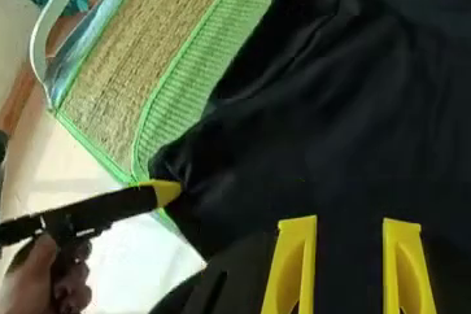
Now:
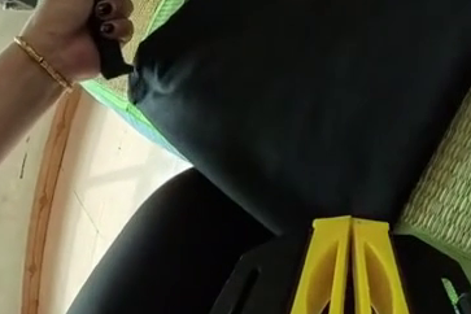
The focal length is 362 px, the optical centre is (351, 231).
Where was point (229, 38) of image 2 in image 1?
[262, 170]
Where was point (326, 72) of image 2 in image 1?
[365, 242]
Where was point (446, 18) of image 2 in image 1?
out of view
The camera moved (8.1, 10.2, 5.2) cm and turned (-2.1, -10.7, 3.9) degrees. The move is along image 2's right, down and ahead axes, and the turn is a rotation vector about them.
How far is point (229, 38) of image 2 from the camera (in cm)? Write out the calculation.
Match in image 1: (262, 170)
Lens distortion: too large to triangulate
Depth: about 27.5 cm
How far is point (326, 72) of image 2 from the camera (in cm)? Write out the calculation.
Match in image 1: (365, 242)
Lens distortion: too large to triangulate
Depth: about 22.8 cm
